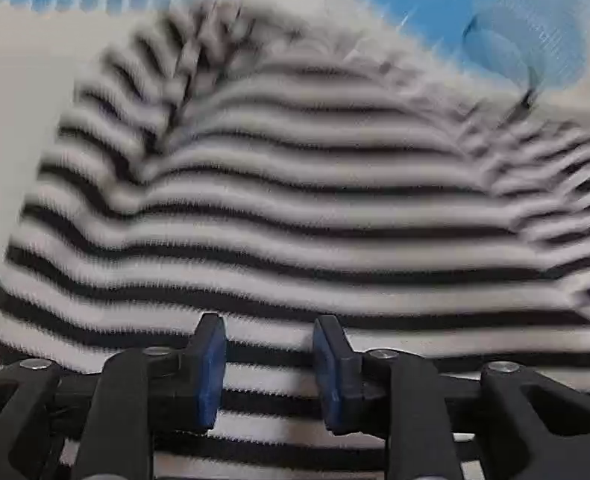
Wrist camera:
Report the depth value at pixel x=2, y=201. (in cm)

21.2 cm

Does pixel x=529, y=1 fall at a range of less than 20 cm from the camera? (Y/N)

N

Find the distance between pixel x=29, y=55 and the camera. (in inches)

9.6 in

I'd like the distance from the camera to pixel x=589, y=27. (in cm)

43.8 cm

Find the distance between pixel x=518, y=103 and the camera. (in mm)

341 mm

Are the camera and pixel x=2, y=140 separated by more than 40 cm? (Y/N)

N

